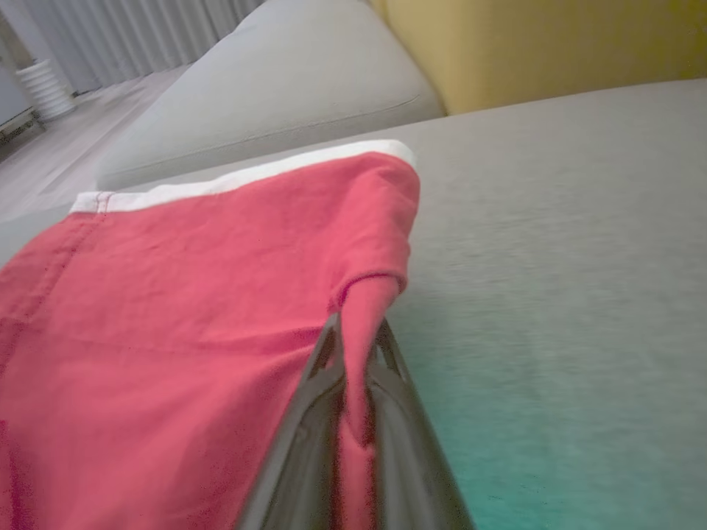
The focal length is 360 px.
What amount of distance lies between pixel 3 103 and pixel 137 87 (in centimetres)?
97.5

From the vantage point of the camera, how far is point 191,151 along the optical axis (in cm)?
53.2

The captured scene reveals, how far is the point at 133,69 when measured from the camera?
3.347 metres

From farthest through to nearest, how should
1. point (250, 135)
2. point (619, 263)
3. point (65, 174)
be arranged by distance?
point (65, 174), point (250, 135), point (619, 263)

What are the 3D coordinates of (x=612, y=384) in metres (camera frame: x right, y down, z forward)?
(0.091, 0.042, 0.123)

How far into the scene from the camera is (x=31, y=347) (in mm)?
119

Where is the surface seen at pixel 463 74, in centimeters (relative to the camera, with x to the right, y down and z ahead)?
(14.1, -24.4, 48.4)

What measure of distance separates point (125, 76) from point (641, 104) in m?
4.176

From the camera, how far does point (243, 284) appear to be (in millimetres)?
122

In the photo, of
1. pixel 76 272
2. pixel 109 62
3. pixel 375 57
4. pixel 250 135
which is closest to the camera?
pixel 76 272

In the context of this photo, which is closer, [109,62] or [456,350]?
[456,350]

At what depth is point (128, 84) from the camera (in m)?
3.238

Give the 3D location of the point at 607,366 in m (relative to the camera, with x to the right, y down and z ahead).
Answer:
(0.093, 0.037, 0.128)

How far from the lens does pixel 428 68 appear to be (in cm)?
62.5

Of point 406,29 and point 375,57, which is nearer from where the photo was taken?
point 375,57

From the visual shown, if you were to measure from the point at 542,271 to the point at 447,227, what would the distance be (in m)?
0.055

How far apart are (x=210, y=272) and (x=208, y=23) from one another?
3857mm

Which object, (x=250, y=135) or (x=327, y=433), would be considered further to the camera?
(x=250, y=135)

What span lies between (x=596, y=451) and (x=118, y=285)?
0.562ft

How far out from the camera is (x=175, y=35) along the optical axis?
3.208 metres

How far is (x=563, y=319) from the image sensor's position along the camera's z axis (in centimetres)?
14.5

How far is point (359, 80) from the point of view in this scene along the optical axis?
0.559 m

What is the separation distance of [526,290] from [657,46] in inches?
17.38
